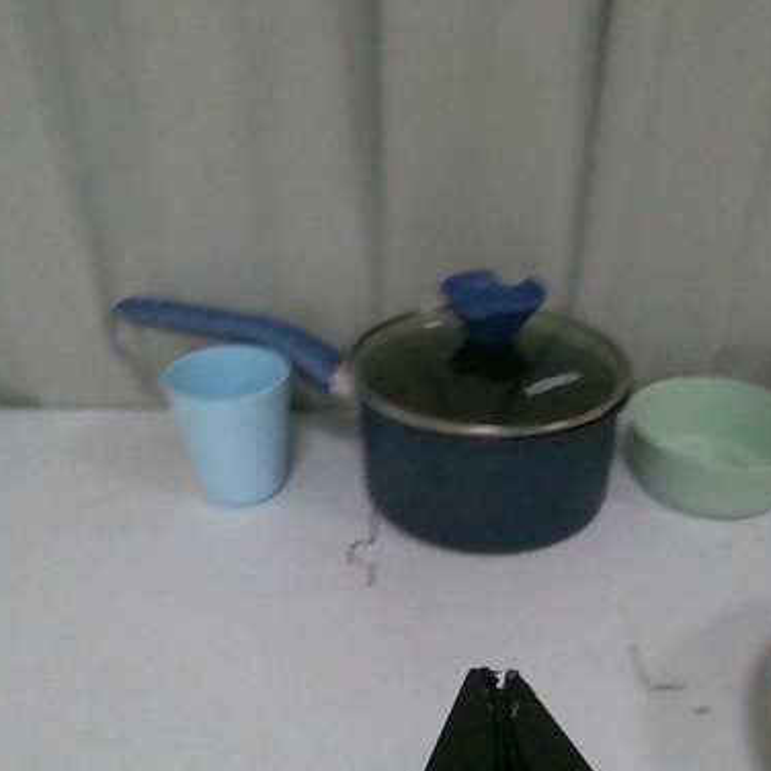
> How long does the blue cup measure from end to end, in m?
0.103
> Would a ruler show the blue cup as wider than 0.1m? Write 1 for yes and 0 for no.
0
